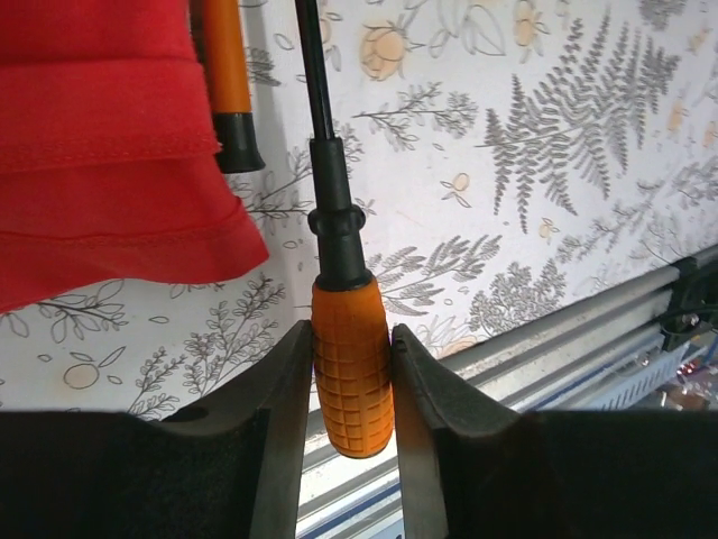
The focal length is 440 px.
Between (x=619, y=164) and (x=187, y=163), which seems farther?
(x=619, y=164)

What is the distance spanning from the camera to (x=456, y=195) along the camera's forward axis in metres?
0.191

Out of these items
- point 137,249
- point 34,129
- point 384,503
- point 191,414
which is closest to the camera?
point 191,414

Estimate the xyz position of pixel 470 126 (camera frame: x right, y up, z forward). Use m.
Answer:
(0.046, 0.063, 0.183)

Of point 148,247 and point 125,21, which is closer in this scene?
point 125,21

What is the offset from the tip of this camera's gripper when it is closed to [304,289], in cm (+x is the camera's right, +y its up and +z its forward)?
(-1.8, 1.3, 1.7)

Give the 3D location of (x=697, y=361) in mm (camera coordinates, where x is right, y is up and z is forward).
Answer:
(351, -89, 451)

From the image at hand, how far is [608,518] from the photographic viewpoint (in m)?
0.029

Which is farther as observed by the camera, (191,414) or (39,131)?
(39,131)

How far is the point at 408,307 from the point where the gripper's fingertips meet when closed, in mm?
56

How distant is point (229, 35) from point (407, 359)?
9.5cm

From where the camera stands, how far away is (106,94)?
0.309 feet

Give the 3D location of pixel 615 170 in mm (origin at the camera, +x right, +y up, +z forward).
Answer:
(148, 62, 253)

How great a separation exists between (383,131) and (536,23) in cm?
8.8

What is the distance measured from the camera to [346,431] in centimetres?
14.1

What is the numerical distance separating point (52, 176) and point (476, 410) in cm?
10.5

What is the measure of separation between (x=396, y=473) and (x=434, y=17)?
8.54 inches

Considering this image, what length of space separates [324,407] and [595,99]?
20.3cm

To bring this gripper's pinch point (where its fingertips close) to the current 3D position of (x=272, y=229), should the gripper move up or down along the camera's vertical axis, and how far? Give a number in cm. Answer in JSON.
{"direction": "up", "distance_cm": 3.4}

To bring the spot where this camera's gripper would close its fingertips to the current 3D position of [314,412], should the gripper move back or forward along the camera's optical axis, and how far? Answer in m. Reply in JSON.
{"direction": "forward", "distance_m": 0.042}

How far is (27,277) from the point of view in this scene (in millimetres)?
112

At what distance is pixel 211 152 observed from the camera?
111mm

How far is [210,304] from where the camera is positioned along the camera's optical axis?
0.485ft

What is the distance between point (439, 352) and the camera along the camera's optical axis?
0.728 feet

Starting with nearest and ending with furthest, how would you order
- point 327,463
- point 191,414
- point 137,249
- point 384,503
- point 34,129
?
point 191,414, point 34,129, point 137,249, point 327,463, point 384,503

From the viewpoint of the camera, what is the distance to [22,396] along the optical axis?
12.6 cm

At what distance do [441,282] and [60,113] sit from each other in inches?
6.17
